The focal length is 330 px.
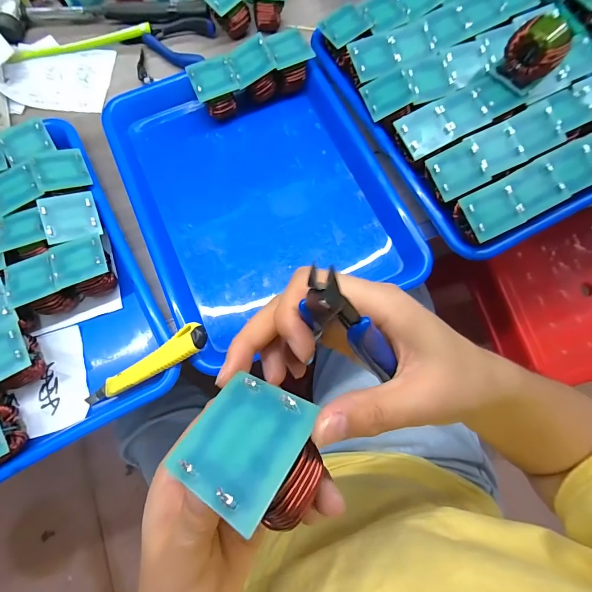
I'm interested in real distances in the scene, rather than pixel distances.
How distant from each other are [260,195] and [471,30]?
0.967 feet

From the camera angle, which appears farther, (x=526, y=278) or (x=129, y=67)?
(x=526, y=278)

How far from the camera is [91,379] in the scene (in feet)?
1.030

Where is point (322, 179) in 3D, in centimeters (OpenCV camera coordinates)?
(2.9, -13.1, 36.8)

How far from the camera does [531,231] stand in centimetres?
32.7

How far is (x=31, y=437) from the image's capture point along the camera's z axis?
0.297m

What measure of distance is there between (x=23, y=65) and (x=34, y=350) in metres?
0.373

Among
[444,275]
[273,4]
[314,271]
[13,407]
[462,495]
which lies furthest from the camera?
[444,275]

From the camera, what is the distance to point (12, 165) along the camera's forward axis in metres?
0.319

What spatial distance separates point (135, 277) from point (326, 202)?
21.2 centimetres

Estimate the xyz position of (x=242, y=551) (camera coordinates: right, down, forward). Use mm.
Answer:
(-29, 137, 177)

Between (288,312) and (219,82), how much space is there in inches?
12.86

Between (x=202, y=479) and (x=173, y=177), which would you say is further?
(x=173, y=177)

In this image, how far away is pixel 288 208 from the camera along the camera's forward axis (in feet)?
1.182

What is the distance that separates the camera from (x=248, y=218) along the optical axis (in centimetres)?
35.6

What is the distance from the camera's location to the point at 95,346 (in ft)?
1.054

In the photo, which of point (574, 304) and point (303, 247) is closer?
point (303, 247)

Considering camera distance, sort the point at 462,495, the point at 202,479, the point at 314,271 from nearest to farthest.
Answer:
the point at 202,479 < the point at 314,271 < the point at 462,495

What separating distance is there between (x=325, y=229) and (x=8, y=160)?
333mm

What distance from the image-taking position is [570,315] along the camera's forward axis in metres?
0.610

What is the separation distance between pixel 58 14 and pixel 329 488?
0.620m

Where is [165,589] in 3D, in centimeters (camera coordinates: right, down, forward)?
(-5.7, 12.8, 14.4)

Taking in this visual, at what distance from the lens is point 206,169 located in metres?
0.372
